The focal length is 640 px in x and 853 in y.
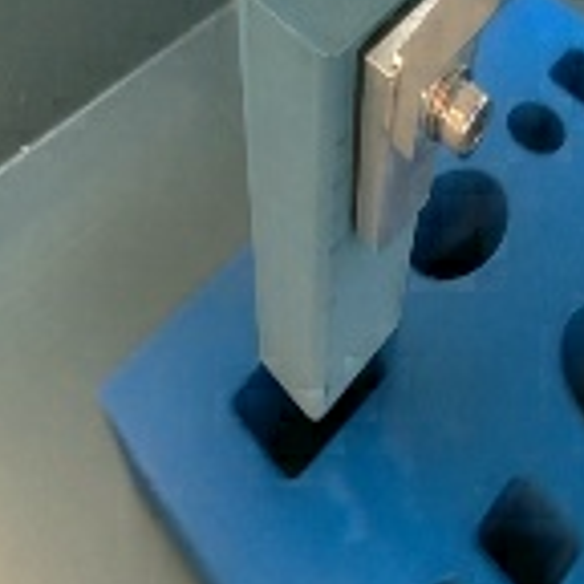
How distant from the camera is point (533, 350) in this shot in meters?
0.197

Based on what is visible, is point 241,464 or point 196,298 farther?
point 196,298

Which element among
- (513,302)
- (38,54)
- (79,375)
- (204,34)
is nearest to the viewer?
(513,302)

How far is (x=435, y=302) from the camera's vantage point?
0.205 meters

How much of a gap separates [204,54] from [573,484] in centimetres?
24.6

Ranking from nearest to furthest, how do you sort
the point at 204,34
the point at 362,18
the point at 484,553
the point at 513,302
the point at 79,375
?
the point at 362,18 → the point at 484,553 → the point at 513,302 → the point at 79,375 → the point at 204,34

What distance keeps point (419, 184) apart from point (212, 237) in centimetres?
15.5

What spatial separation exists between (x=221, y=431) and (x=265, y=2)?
4.02 inches

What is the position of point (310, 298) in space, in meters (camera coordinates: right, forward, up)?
(0.004, 0.151, -0.001)

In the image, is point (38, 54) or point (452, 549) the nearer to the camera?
point (452, 549)

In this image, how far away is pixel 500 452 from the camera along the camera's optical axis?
0.597ft

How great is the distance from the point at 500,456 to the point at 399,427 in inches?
1.16

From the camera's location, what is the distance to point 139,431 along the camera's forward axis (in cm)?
18.7

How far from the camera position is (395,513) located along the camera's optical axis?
0.174 meters

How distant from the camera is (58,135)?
313 millimetres

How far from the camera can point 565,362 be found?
21.4 cm

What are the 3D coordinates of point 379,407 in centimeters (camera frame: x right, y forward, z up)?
(2.6, 18.9, -2.6)

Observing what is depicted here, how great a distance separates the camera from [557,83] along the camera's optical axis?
26.6cm

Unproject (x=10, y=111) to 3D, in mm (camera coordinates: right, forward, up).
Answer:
(-133, 299, 64)

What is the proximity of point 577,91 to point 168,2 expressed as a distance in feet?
0.667

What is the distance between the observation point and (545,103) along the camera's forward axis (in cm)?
24.7

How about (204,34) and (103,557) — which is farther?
(204,34)

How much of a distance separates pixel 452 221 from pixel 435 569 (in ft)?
0.373
